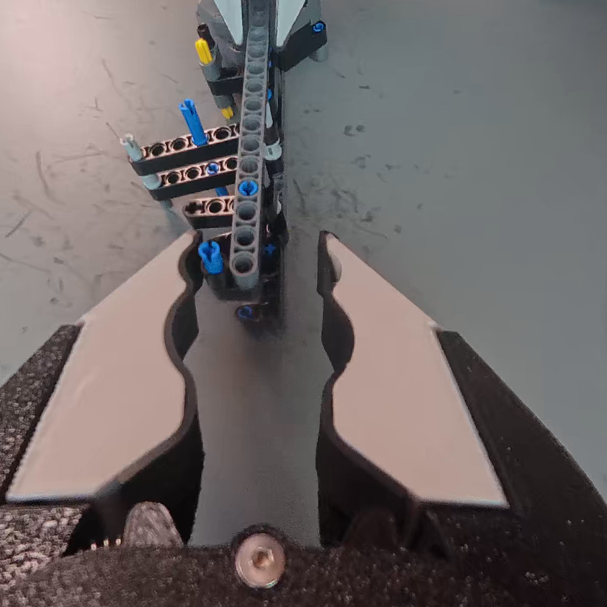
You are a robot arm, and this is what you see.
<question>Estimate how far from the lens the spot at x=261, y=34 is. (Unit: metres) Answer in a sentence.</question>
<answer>The distance from the camera to the spot at x=261, y=34 is 0.145 m.</answer>
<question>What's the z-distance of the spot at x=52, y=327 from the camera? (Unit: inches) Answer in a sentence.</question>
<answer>The depth of the spot at x=52, y=327 is 6.3 in.</answer>
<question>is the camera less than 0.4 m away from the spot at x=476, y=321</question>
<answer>Yes.</answer>
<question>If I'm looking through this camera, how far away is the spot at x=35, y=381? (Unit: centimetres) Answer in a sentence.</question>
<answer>Relative to the camera, the spot at x=35, y=381 sits at a depth of 7.7 cm.</answer>
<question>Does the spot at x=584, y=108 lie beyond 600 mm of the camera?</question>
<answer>No.</answer>
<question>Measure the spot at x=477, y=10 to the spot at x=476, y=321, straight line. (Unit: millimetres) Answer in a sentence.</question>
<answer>The vector from the spot at x=477, y=10 to the spot at x=476, y=321 has a length of 177 mm.</answer>
